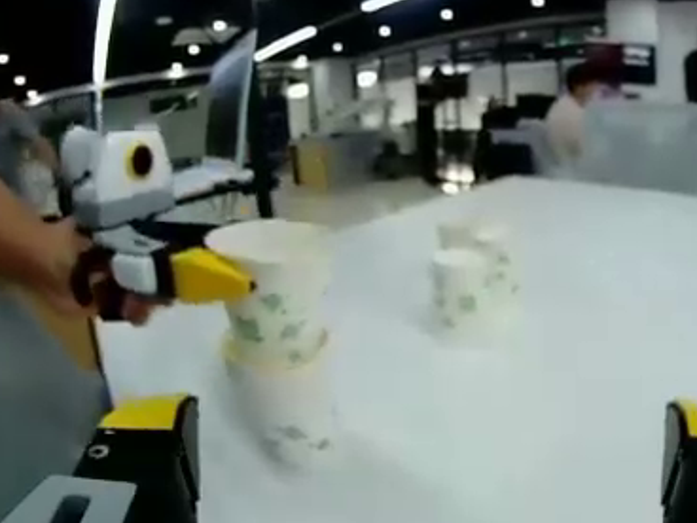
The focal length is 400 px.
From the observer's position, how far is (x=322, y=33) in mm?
5281

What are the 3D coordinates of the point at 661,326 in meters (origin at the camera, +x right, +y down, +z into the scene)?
(0.318, 0.077, 0.319)

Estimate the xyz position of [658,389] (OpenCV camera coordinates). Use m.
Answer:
(0.246, 0.114, 0.245)

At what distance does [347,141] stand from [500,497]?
544.2 centimetres

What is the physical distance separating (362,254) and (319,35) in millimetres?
5718

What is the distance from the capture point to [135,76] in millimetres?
5356

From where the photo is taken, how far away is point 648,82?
213.9 cm

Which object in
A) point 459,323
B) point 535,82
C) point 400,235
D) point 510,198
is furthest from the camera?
point 535,82

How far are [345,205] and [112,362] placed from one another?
426.2 centimetres

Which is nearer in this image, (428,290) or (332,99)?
(428,290)

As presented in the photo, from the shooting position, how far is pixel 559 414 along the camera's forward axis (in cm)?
25.9

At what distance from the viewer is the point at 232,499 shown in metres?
0.23

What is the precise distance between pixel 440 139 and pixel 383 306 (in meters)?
5.11

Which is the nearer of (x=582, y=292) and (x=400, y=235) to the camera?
(x=582, y=292)

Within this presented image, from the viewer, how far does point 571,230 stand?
650 mm

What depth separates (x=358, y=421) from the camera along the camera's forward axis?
0.982 feet

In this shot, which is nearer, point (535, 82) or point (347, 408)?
point (347, 408)

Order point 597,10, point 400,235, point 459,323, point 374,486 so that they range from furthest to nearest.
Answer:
1. point 597,10
2. point 400,235
3. point 459,323
4. point 374,486

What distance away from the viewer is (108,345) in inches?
17.75

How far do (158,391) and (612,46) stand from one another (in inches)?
126.90

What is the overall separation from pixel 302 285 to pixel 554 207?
0.79 meters

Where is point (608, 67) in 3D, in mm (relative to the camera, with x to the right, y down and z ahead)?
(1861, -1424, 2224)

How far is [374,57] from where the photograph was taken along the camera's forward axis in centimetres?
535.1
